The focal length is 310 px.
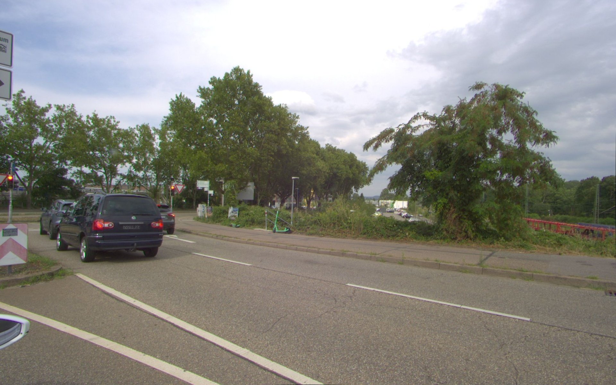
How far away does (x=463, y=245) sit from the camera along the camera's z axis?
11.4 metres

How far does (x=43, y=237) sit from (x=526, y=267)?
17.2 m

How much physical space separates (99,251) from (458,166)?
11.5 m

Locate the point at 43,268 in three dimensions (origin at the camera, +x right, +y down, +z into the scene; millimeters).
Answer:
(-5203, 1315, 6194)

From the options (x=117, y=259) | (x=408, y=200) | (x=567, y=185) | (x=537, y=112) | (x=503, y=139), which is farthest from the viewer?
(x=408, y=200)

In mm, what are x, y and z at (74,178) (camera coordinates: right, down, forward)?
(-34950, -2882, 47050)

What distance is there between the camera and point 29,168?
4255 cm

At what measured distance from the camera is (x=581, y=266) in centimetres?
771

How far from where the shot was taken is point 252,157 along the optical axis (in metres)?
43.4

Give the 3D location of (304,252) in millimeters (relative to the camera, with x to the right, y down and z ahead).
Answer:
(-117, 1798, 10823)

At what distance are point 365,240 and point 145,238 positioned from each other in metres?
8.52

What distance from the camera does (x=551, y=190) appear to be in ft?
32.9

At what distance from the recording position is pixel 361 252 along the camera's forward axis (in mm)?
10209

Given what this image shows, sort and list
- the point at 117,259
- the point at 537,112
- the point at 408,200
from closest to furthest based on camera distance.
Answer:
the point at 117,259 < the point at 537,112 < the point at 408,200

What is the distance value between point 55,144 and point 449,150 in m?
56.3

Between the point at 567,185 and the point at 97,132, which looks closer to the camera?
the point at 567,185

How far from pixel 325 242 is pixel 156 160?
188 ft

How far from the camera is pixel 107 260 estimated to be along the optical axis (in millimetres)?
8145

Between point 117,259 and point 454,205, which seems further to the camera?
point 454,205

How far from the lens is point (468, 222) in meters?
11.7

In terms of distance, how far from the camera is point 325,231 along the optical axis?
15.5 metres

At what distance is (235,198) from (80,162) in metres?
33.3

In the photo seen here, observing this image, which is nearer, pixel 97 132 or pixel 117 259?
pixel 117 259
